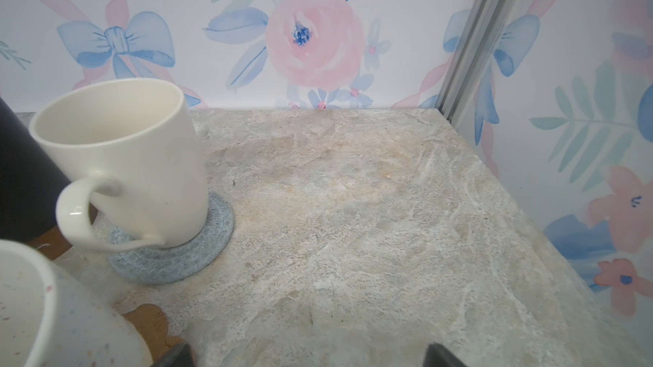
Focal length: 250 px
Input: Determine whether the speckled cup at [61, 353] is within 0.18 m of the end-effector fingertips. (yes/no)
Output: Yes.
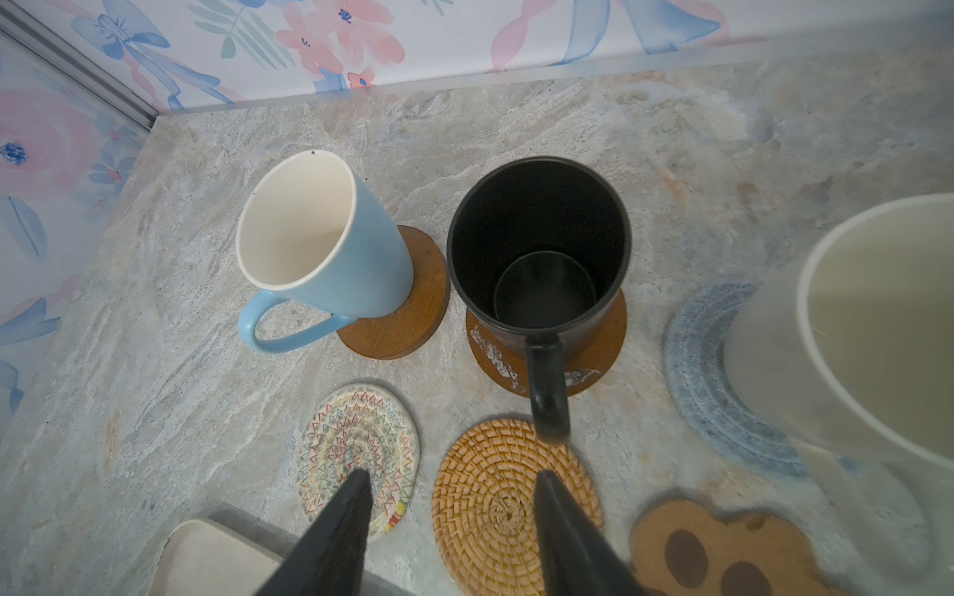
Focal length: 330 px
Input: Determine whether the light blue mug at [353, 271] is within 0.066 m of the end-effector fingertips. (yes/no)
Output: No.
